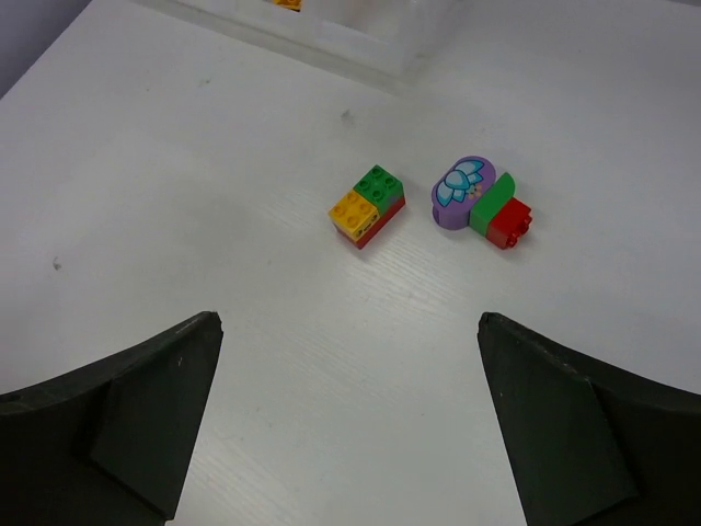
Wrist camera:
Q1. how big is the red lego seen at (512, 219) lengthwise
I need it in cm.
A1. 3.8 cm

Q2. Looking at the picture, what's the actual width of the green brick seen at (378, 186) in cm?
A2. 3.5 cm

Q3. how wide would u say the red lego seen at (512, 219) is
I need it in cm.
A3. 2.7 cm

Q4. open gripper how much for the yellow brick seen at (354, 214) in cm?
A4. 3.5 cm

